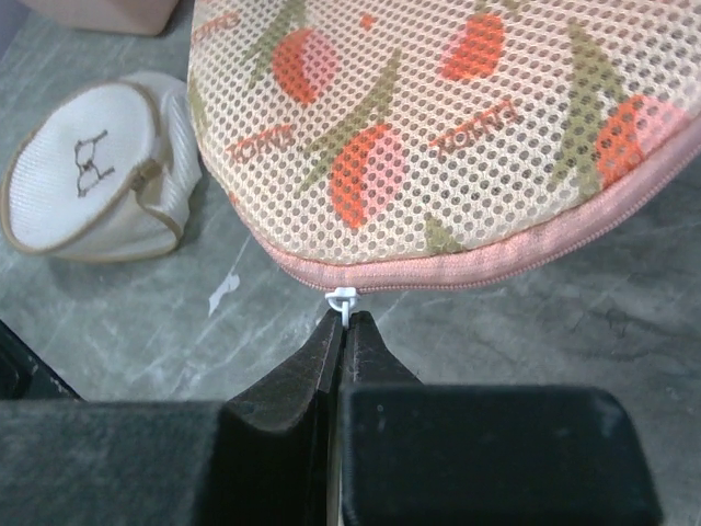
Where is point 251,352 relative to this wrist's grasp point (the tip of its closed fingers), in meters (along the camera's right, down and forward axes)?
(-0.063, 0.039, 0.156)

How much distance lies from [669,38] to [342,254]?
0.303ft

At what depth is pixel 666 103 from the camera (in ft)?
0.337

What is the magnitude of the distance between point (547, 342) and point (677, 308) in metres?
0.059

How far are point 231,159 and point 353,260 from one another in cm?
5.5

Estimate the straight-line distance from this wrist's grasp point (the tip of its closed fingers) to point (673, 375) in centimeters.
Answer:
15.4

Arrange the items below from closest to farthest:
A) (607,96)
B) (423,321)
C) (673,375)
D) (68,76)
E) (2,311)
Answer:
(607,96)
(673,375)
(423,321)
(2,311)
(68,76)

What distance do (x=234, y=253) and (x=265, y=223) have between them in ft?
0.674

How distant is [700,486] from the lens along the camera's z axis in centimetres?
18.7

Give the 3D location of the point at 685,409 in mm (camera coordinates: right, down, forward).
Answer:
(143, 63, 196)

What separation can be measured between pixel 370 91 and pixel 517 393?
11.8 centimetres

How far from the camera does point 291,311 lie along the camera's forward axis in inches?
11.84

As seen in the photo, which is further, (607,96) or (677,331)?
(677,331)

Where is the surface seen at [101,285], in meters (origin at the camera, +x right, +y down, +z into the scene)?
(-0.201, 0.018, 0.391)

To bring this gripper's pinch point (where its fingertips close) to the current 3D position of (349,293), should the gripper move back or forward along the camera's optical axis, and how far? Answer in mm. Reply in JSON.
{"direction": "back", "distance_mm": 21}

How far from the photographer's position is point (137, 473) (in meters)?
0.031

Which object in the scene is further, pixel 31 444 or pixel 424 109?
pixel 424 109

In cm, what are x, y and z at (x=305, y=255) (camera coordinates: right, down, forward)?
(-1.2, -0.2, 13.0)

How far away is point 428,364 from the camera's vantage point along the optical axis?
25.2 cm

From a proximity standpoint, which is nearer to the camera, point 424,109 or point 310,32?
point 424,109

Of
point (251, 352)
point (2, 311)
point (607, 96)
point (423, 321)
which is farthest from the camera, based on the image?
point (2, 311)

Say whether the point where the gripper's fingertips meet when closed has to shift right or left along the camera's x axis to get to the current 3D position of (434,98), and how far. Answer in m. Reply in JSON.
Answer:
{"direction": "right", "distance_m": 0.022}

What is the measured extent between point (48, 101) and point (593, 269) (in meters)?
0.558

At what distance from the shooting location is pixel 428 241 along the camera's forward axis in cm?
11.6

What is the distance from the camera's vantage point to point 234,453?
0.037 meters

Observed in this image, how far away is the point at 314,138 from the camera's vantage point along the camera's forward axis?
0.451 feet

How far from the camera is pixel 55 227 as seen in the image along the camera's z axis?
0.370m
